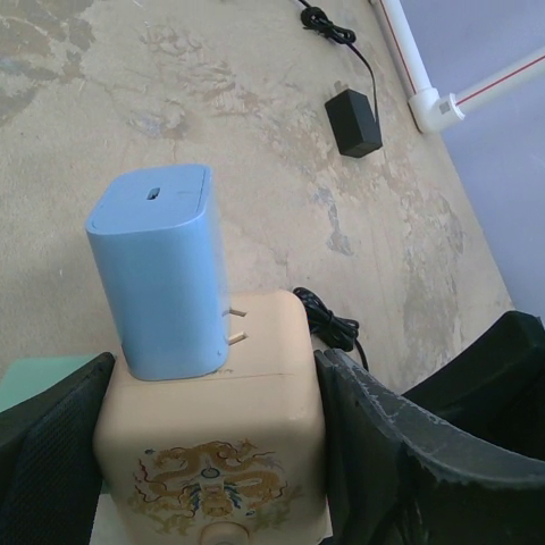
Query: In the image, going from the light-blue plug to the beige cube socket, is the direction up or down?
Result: down
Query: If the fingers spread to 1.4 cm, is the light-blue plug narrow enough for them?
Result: nope
